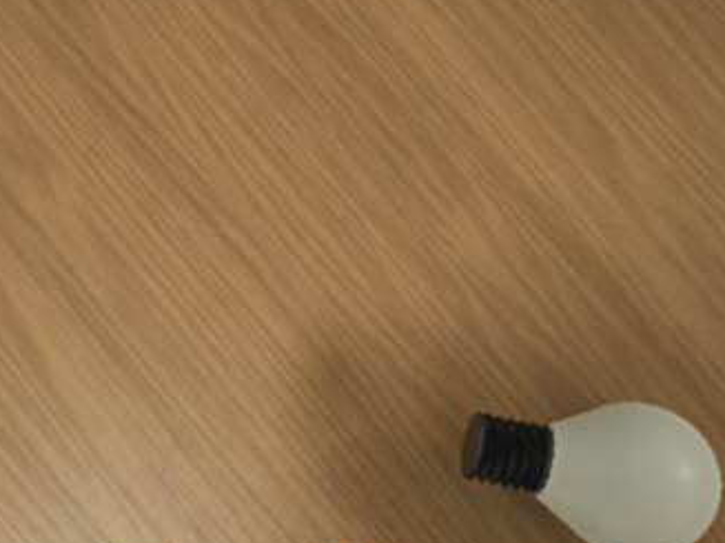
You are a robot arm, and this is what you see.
Where along the depth axis is the spot at (x=291, y=504), counting from the camera? (Unit: inches) No need to be exact. Digits only. Answer: 9
Guess how far the spot at (x=271, y=54) is from the lens. (Unit: inches) No need to be exact. Digits only. Answer: 9
Give the 3D distance separating the spot at (x=378, y=431) and the spot at (x=191, y=497). (Unit: inches) No need to be exact. Digits only. Answer: 2
How far away does the spot at (x=378, y=431) sit from the point where this was shot? (Unit: inches) No need to be exact. Digits only. Answer: 9
